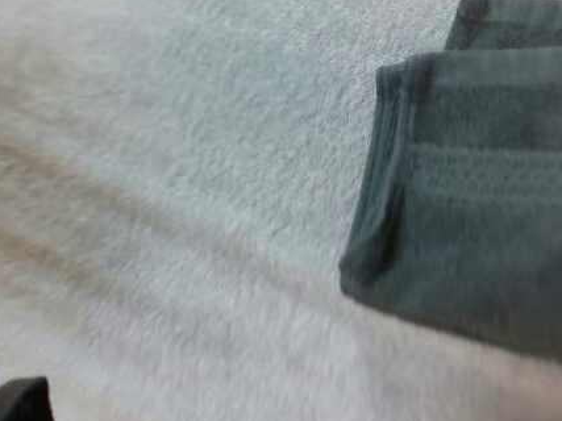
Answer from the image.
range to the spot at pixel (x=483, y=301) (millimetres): 342
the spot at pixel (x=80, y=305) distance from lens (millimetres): 444
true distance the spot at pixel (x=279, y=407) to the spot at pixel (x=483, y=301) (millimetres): 109
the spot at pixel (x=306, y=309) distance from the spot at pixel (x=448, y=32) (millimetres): 150
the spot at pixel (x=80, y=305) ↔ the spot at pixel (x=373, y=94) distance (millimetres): 197
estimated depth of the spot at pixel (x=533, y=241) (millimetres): 338
